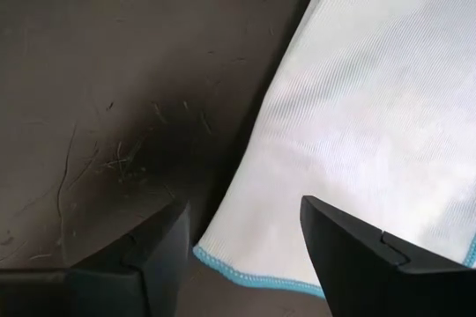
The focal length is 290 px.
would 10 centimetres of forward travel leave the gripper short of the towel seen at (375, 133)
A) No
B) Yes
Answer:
A
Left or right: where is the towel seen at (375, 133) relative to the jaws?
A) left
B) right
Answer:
B
